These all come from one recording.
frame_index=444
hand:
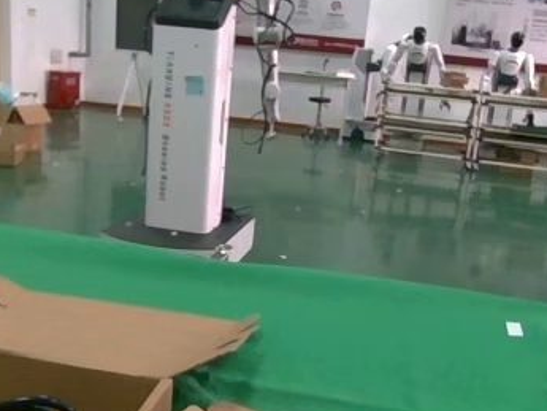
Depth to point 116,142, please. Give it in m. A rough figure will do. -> The depth is 6.0 metres.
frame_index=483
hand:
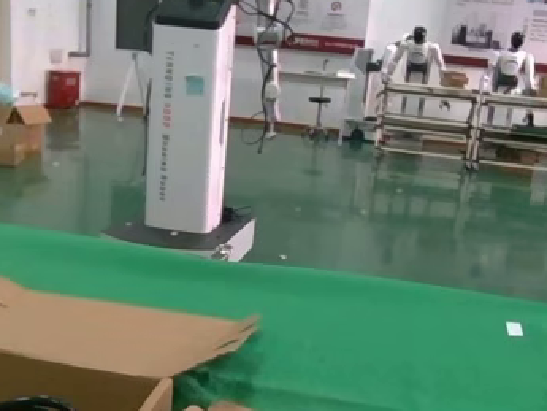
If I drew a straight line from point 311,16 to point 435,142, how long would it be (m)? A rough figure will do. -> About 1.9 metres.
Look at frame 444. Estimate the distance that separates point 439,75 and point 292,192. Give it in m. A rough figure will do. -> 2.7 metres or so.
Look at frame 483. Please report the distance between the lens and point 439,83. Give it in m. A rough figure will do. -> It's 6.4 metres away.
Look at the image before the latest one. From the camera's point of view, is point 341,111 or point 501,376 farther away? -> Point 341,111, I'd say.
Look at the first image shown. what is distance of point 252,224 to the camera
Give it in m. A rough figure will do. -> Roughly 3.0 metres from the viewpoint.
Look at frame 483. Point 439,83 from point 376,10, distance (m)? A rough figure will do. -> 1.1 metres or so.
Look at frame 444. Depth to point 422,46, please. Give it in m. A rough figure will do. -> Point 422,46 sits about 6.3 metres away.
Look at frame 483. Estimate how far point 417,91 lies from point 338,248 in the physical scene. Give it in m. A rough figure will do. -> Around 3.2 metres, point to point.
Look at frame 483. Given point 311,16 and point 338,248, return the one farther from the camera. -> Point 311,16 sits farther back.
